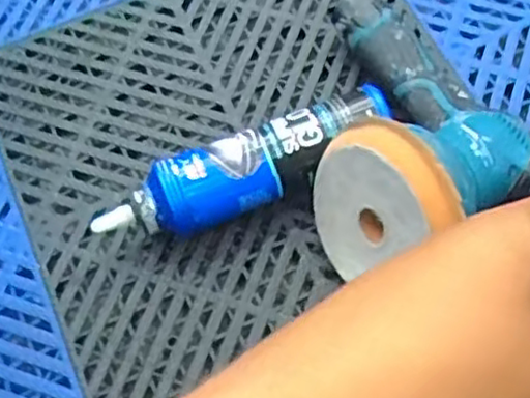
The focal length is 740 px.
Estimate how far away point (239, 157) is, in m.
0.57
